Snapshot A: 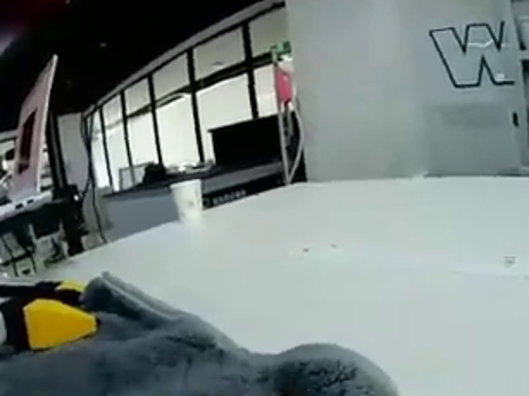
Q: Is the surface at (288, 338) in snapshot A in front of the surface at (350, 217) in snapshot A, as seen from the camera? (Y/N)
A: Y
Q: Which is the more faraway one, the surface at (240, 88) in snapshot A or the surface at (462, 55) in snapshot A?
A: That's the surface at (240, 88) in snapshot A.
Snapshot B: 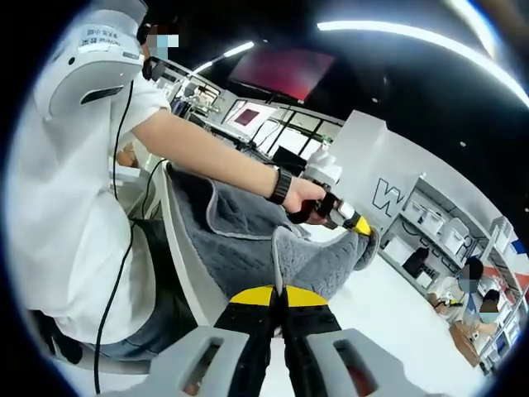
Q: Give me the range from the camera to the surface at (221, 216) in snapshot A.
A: I'd estimate 0.79 meters.
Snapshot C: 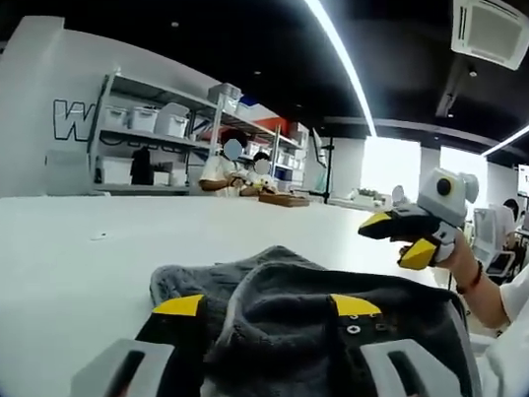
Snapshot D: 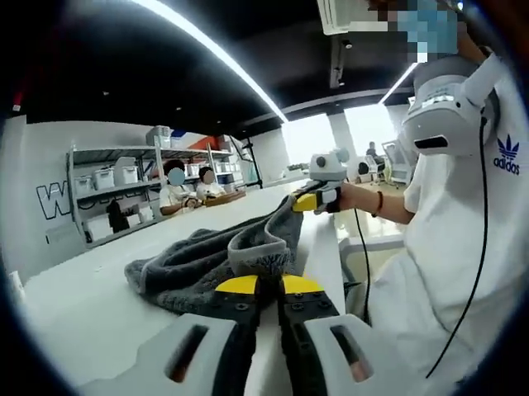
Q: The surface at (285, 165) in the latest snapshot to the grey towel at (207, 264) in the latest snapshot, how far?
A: Somewhere around 5.88 meters.
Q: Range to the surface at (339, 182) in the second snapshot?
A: Depth: 2.79 meters.
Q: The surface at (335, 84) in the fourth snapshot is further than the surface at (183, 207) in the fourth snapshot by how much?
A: Around 2.04 meters, I think.
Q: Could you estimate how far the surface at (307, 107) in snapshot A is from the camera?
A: Approximately 2.70 meters.
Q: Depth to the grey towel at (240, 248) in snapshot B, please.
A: Somewhere near 0.23 meters.
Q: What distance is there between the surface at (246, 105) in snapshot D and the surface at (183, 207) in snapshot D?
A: I get 3.42 meters.
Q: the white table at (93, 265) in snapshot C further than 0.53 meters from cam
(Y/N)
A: N
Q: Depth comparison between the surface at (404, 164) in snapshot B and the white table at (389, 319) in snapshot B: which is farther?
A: The farther one is the surface at (404, 164) in snapshot B.
